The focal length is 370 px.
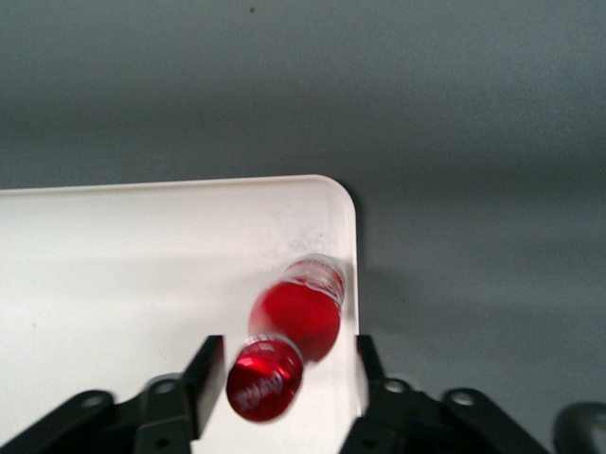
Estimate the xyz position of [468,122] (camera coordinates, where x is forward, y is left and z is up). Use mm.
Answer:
(294, -130, 85)

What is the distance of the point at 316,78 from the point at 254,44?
0.060 metres

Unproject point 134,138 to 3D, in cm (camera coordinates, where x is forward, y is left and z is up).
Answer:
(31.8, 15.1, 7.8)

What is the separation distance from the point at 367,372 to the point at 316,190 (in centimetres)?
20.6

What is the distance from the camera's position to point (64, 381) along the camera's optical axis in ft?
1.095

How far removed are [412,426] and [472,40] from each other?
303mm

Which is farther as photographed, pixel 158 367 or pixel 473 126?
pixel 158 367

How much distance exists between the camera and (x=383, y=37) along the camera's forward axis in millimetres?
296

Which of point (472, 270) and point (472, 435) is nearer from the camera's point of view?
point (472, 435)

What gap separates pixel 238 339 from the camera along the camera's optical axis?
31.8 centimetres

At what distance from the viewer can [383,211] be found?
0.303 meters

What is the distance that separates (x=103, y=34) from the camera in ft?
1.035

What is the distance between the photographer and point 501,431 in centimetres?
8.4

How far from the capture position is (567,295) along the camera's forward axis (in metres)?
0.295

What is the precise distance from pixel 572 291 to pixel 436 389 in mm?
136

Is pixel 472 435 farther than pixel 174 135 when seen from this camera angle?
No

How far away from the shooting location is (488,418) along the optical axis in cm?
8.9
